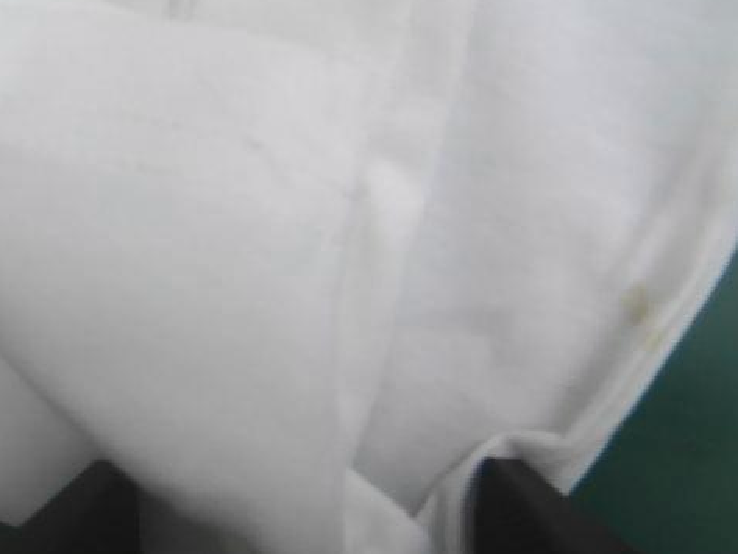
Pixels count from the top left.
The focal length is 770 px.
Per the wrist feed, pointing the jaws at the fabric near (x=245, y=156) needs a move up.
